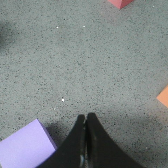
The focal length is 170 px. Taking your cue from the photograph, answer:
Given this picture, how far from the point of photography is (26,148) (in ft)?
0.71

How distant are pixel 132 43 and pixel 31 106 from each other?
23.6 cm

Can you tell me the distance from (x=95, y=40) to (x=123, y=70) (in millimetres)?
91

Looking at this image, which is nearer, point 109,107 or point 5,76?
point 109,107

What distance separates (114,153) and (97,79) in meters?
0.25

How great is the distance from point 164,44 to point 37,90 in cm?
27.3

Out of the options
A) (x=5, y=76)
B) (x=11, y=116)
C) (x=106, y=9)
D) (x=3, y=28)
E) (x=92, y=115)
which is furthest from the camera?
(x=106, y=9)

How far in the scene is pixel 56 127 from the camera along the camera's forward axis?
0.29 metres

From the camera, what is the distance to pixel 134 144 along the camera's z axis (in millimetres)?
277

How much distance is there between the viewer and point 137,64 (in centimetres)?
33.9

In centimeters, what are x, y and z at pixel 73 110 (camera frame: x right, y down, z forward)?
(-1.8, 4.5, 29.8)

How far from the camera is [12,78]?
0.32m

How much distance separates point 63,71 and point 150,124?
18.0 centimetres

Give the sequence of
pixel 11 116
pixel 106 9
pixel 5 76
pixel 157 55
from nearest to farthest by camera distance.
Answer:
pixel 11 116, pixel 5 76, pixel 157 55, pixel 106 9

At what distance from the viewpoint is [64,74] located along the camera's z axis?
1.072 feet

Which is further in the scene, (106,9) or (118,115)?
(106,9)

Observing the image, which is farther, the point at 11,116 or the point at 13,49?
the point at 13,49

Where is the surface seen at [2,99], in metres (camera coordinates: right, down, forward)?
(-0.142, 0.027, 0.305)

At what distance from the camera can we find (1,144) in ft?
0.71

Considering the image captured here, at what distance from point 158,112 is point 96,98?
110 mm

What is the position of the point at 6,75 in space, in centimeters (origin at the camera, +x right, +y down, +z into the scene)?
(-14.4, -1.6, 32.5)

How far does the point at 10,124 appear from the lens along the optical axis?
0.941 feet

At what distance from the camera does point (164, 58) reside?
1.135ft
